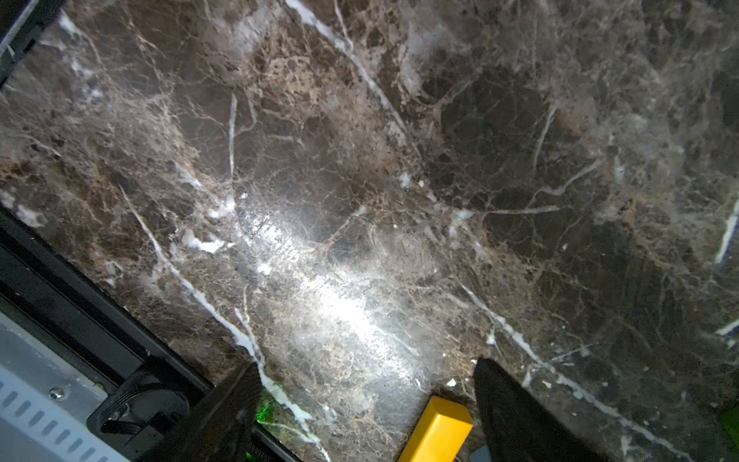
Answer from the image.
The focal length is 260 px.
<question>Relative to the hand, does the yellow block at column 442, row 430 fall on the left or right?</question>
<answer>Right, as far as I can tell.</answer>
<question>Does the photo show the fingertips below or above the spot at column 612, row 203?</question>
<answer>In the photo, the fingertips are below the spot at column 612, row 203.</answer>
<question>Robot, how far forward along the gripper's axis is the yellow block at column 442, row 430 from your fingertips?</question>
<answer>About 3.9cm along the axis.</answer>
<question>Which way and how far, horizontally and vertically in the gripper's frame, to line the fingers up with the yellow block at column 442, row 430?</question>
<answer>You'd move 5.6cm right and 11.6cm down.</answer>
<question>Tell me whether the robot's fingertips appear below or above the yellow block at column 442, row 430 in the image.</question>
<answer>In the image, the robot's fingertips are above the yellow block at column 442, row 430.</answer>
